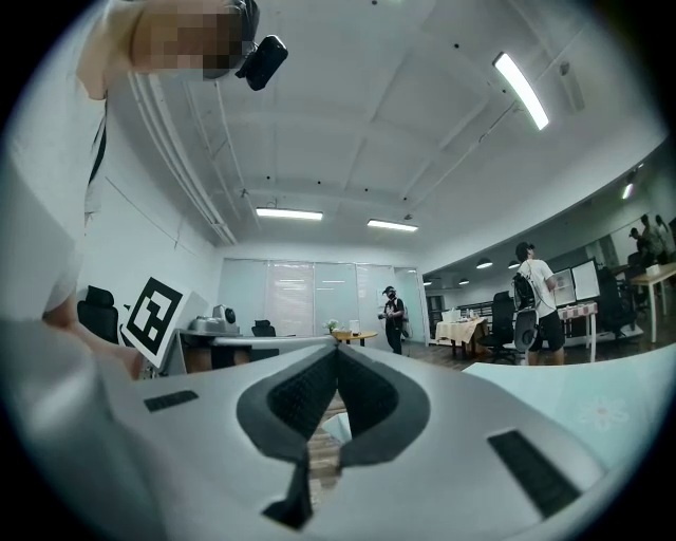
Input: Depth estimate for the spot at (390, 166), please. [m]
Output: 2.77
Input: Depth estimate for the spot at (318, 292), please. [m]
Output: 3.73
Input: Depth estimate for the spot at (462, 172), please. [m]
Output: 2.62
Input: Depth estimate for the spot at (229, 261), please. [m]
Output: 3.39
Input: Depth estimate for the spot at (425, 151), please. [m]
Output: 2.34
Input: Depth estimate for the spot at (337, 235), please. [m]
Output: 4.30
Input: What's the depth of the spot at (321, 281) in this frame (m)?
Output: 3.83
